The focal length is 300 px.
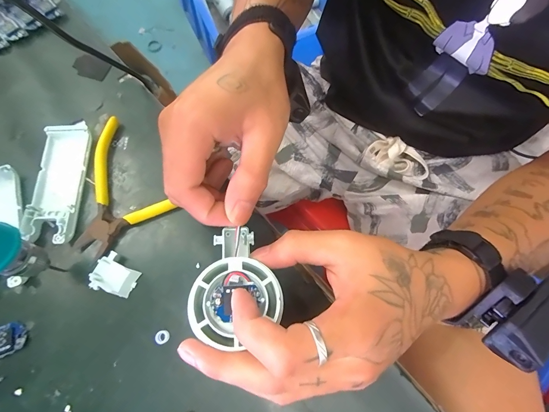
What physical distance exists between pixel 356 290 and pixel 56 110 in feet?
1.020

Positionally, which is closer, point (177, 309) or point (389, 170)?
point (177, 309)

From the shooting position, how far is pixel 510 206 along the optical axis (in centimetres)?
25.9

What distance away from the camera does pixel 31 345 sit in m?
0.220

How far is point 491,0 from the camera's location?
8.04 inches

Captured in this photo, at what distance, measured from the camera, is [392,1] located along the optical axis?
0.262 m

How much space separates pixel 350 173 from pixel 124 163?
304mm

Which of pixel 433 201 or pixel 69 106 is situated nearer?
pixel 69 106

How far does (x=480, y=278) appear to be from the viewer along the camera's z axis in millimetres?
207

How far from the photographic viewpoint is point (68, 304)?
0.230 metres

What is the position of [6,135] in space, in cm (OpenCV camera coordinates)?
(-24.8, -6.6, 27.6)

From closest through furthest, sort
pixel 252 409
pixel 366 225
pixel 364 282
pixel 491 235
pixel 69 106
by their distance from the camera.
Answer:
pixel 364 282
pixel 252 409
pixel 491 235
pixel 69 106
pixel 366 225

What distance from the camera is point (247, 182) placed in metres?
0.194

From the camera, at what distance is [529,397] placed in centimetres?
25.2

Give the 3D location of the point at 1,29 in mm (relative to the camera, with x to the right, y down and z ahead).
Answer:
(-283, -183, 308)

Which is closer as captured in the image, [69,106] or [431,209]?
[69,106]

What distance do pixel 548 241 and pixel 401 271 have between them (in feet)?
0.513

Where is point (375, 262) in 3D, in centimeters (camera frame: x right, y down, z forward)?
(6.2, 3.4, 18.3)

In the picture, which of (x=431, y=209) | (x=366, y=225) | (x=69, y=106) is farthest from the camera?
(x=366, y=225)

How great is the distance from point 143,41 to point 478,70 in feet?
4.622

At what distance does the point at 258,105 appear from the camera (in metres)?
0.193

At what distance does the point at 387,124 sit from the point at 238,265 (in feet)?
0.977

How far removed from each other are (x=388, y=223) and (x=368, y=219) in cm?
4.4
